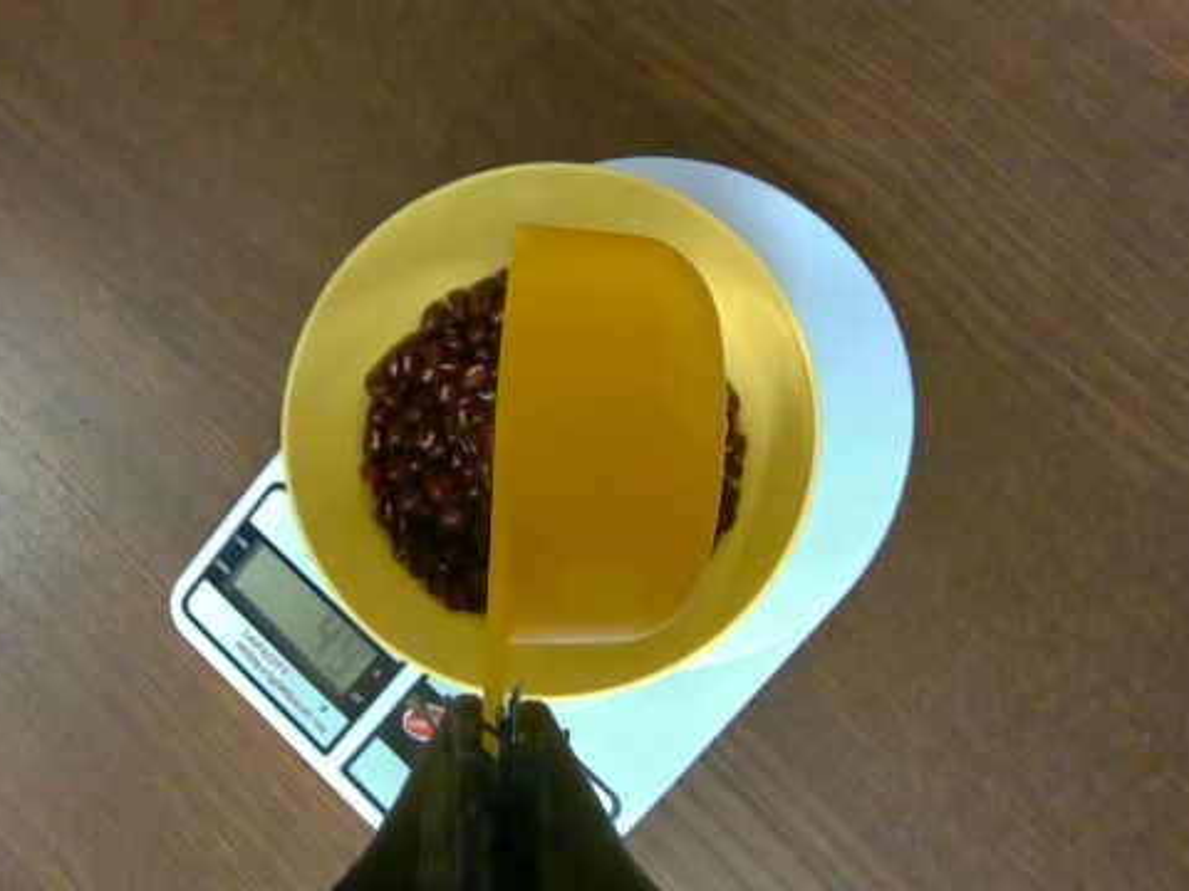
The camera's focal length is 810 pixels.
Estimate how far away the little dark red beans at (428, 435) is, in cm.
21.2
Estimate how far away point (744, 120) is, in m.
0.261
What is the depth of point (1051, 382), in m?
0.242
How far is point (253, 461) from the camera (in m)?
0.275
